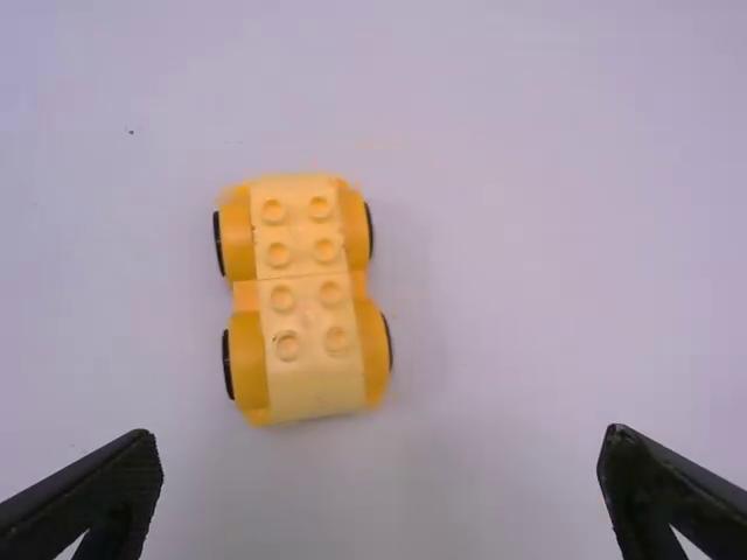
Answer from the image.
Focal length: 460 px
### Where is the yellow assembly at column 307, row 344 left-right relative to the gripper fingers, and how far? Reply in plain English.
The horizontal offset in the image from the tool tip to the yellow assembly is 23 mm left.

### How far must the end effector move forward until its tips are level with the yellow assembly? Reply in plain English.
The remaining forward travel before the fingers are even with the yellow assembly is 58 mm.

